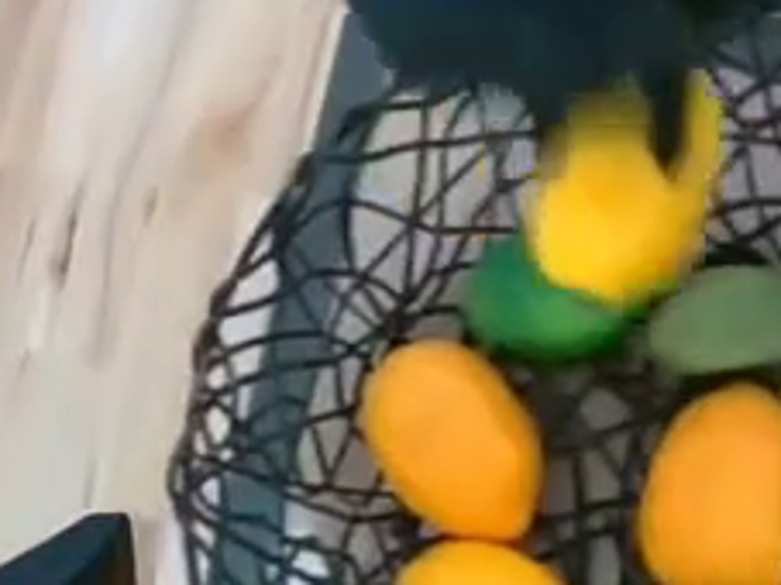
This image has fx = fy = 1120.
Width across the orange-yellow fruit near (x=452, y=431), please. Tell me briefly.
Answer: The width of the orange-yellow fruit near (x=452, y=431) is 5.5 centimetres.
What is the real-world size of the orange-yellow fruit near (x=452, y=431) at its longest? Answer in a sentence.
Answer: Measured along its longest side, the orange-yellow fruit near (x=452, y=431) is about 8.1 centimetres.
Estimate depth: the orange-yellow fruit near (x=452, y=431). Answer in a sentence.
Answer: The distance between the camera and the orange-yellow fruit near (x=452, y=431) comes out to 39.5 centimetres.
